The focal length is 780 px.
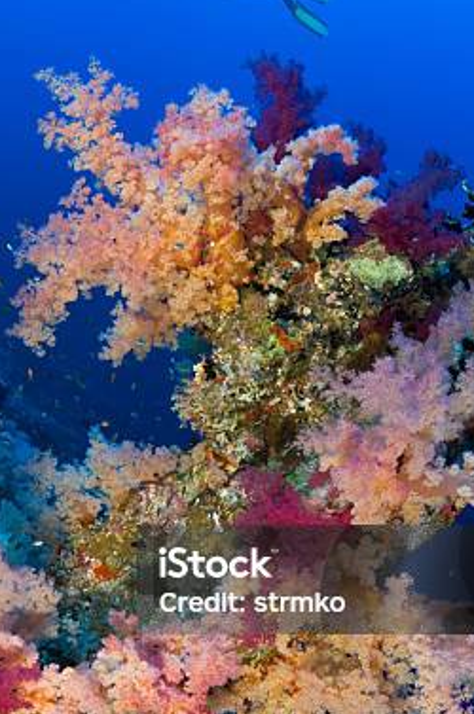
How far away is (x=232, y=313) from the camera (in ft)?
14.6

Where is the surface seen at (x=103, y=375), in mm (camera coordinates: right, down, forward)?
(-2462, 352, 14374)

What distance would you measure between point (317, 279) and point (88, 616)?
7.35 ft

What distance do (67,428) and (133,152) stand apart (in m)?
7.13

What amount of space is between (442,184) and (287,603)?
2508mm

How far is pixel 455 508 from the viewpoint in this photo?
12.4 ft

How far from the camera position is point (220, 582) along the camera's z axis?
3750 millimetres

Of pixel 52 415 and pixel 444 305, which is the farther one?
pixel 52 415

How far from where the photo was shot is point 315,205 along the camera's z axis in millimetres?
4526

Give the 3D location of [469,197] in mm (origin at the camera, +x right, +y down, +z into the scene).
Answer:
(1482, -1014, 5057)

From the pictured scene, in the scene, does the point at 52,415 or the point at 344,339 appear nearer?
the point at 344,339

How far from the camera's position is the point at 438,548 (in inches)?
150

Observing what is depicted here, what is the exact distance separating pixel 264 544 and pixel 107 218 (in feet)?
6.71

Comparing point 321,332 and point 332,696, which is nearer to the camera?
point 332,696

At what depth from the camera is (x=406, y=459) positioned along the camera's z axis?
11.8 feet

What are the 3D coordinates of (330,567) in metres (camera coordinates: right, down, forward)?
(0.43, 0.96, 3.55)

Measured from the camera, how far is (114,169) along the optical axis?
4.47 meters

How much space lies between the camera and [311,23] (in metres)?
15.7

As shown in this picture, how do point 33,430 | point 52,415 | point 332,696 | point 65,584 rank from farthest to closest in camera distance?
point 52,415, point 33,430, point 65,584, point 332,696

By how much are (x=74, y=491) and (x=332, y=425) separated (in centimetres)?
154

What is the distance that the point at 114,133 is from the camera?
453cm

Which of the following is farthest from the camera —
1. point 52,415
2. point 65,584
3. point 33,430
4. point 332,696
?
point 52,415

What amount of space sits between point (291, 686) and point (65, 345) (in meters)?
13.0
